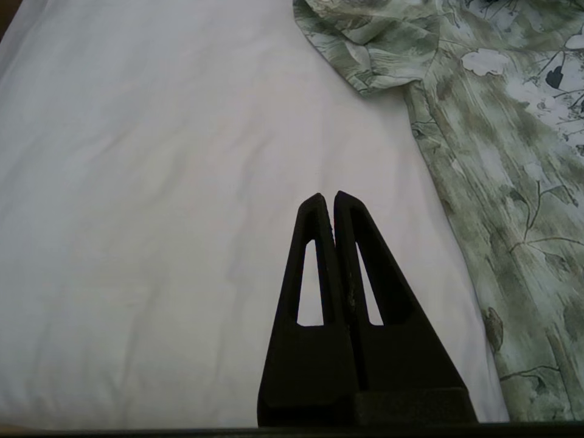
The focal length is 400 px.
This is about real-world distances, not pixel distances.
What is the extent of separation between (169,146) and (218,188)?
0.07 m

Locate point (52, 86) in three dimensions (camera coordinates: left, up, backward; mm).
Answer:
(238, 132, -392)

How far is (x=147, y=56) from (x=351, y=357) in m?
0.41

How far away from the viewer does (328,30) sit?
41.6cm

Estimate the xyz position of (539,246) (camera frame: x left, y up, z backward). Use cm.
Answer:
(-19.4, -2.1, -30.2)

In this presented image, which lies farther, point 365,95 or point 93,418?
point 365,95

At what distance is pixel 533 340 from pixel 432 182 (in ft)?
0.47

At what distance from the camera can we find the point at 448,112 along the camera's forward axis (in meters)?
0.36

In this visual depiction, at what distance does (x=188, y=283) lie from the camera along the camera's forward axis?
1.007 ft

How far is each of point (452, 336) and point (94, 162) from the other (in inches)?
13.08

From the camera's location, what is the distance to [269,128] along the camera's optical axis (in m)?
0.37

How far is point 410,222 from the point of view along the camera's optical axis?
0.32m

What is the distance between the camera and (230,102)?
1.242 feet

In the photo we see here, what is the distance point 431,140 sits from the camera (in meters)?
0.35

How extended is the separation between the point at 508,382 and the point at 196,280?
9.44 inches

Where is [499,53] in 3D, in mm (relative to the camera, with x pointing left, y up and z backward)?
(-207, 166, -390)

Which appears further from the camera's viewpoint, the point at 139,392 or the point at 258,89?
the point at 258,89

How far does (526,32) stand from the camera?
0.41 meters

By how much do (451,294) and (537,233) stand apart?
0.09 meters

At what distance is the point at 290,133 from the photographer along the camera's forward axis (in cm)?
36.2
